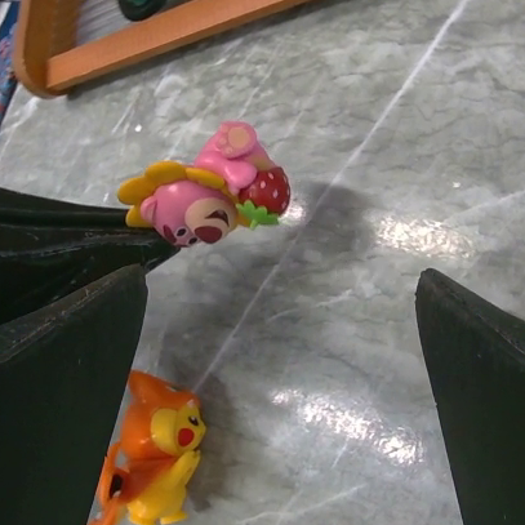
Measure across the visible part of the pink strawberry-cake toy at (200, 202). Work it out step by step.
Real size ≈ 5.3 cm
Edge pixels: (155, 229), (271, 161)
Size in the image = √((271 - 155)² + (229 - 161)²) = 134 px
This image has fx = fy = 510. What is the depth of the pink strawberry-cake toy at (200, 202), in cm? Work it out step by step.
Depth = focal length × real size / size in the image = 510 × 5.3 / 134 = 20.2 cm
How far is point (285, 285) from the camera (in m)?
0.247
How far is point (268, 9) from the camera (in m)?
0.264
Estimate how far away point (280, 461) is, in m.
0.229
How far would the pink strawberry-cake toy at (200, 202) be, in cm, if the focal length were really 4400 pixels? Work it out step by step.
Depth = focal length × real size / size in the image = 4400 × 5.3 / 134 = 174.0 cm
